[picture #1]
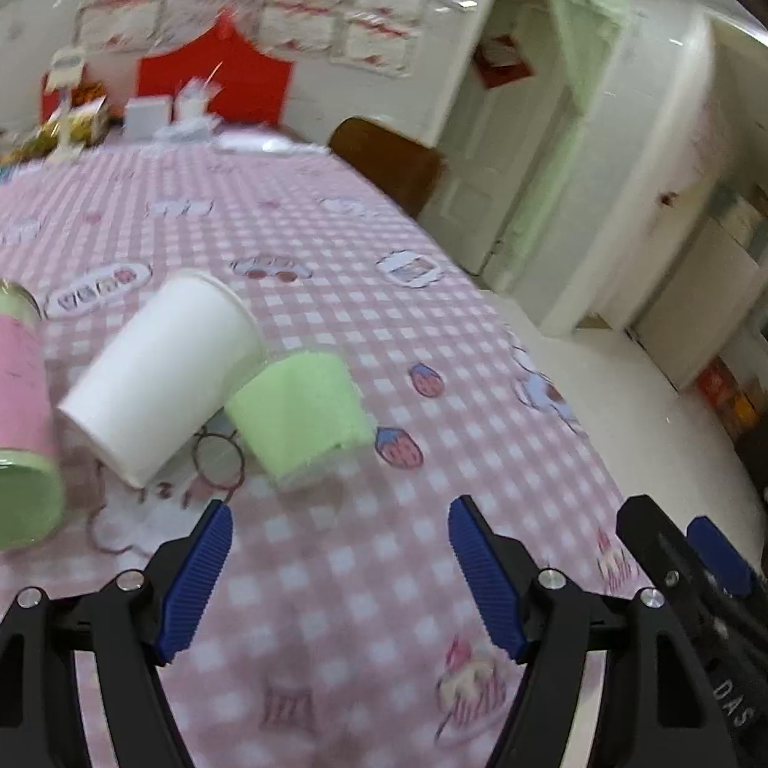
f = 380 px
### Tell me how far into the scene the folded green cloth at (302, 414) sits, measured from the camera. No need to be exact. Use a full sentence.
Relative to the camera, the folded green cloth at (302, 414) sits at a depth of 15 centimetres.

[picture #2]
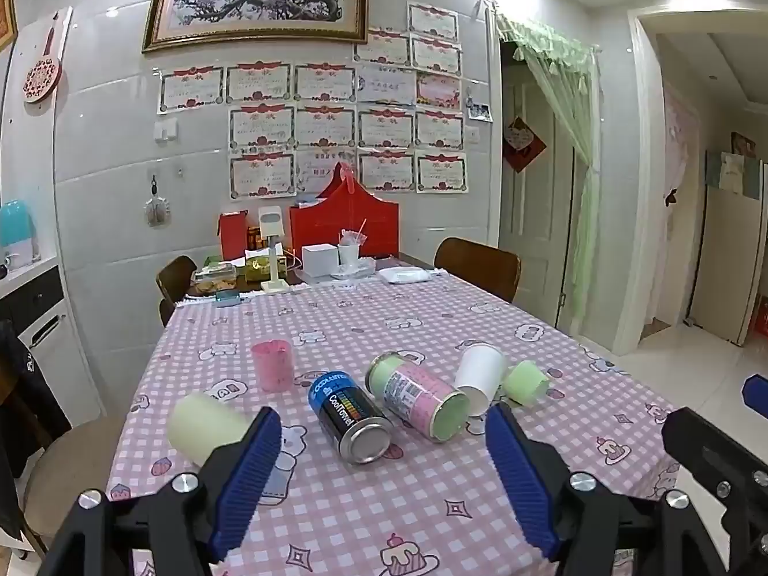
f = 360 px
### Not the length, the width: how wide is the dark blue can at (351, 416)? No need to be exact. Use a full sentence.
To grasp the dark blue can at (351, 416), the gripper must open about 6 centimetres.

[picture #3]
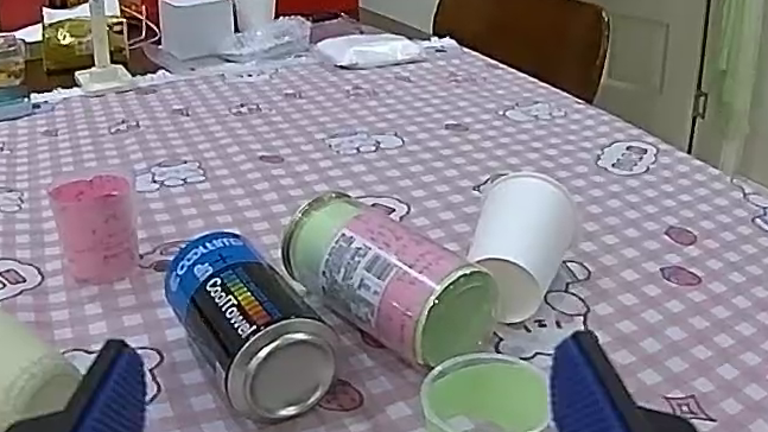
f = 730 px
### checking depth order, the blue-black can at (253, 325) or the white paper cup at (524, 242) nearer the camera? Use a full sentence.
In the comparison between the blue-black can at (253, 325) and the white paper cup at (524, 242), the closer to the camera is the blue-black can.

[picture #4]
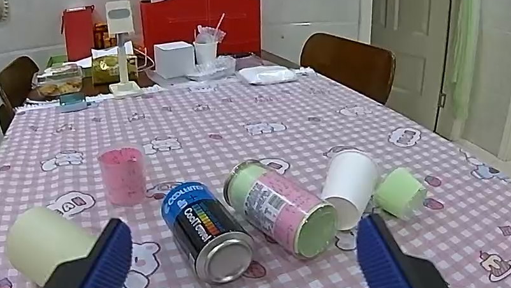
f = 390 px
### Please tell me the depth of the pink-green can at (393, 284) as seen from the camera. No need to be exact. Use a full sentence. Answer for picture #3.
The pink-green can at (393, 284) lies at roughly 40 centimetres from the camera.

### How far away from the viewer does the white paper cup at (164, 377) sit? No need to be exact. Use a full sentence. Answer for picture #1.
The photo places the white paper cup at (164, 377) at a depth of 14 centimetres.

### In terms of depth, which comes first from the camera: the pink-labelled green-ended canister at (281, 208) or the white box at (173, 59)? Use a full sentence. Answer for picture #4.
Comparing the pink-labelled green-ended canister at (281, 208) with the white box at (173, 59), the nearer to the camera is the pink-labelled green-ended canister.

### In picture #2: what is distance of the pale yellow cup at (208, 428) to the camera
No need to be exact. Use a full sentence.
The pale yellow cup at (208, 428) is at a depth of 32 centimetres.

